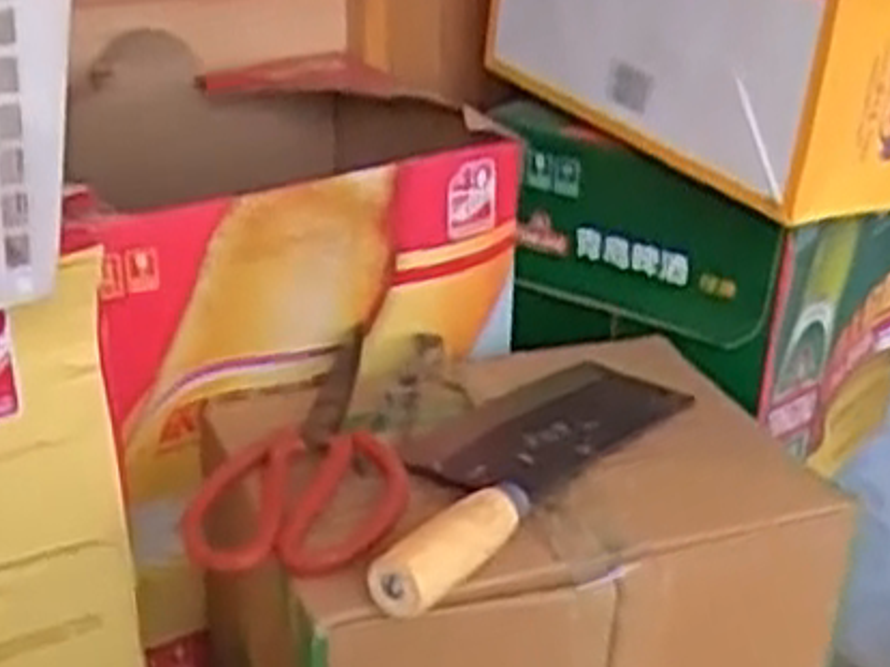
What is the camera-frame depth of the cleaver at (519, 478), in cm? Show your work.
Edge pixels: (371, 601), (652, 381)
Real size across the view ≈ 17.9 cm
Size in pixels = √((652 − 371)² + (601 − 381)²) = 357 px
Focal length ≈ 1480 px
Depth = focal length × real size ÷ size in pixels = 1480 × 17.9 ÷ 357 = 74.2 cm
